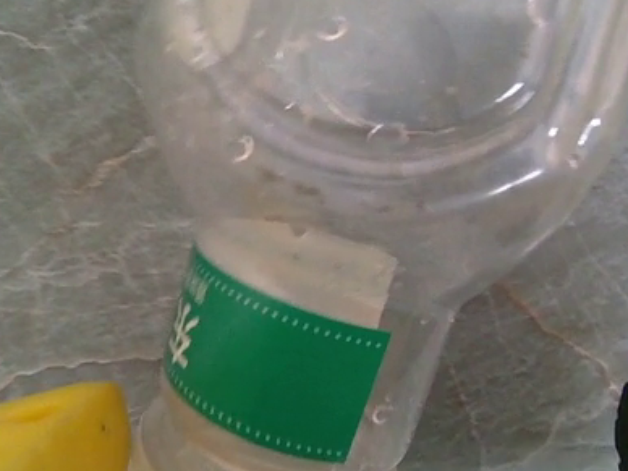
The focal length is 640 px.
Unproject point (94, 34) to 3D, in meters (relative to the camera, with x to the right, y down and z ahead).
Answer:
(-0.044, -0.040, 0.128)

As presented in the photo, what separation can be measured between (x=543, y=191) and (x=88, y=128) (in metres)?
0.089

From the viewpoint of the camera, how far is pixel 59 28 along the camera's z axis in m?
0.129

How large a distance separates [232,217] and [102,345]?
64 millimetres

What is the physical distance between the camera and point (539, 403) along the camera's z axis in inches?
4.67

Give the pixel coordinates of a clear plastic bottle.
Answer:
[415,33]

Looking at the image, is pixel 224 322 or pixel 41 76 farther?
pixel 41 76

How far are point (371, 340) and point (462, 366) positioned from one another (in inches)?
1.98

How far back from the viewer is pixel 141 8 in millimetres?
126

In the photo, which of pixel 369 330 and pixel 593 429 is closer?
pixel 369 330

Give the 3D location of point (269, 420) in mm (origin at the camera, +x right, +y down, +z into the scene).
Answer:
(-5, 22, 78)

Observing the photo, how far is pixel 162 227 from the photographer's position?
12.7cm

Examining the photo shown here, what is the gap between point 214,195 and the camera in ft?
0.255

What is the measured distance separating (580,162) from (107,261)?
9.3 centimetres

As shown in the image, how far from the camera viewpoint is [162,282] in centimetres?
12.7

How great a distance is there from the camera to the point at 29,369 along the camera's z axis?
132 millimetres

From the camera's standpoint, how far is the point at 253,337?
0.257ft
